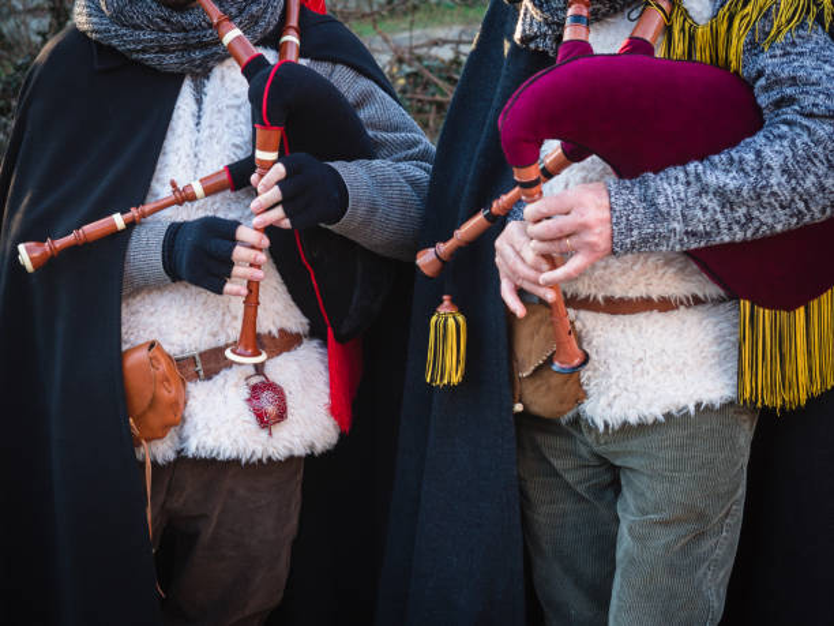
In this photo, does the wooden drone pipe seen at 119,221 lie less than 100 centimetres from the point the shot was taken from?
No
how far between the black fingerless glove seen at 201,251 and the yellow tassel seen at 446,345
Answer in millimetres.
399 millimetres
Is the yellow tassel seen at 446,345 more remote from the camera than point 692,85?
Yes
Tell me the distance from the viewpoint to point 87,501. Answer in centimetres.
184.2 centimetres
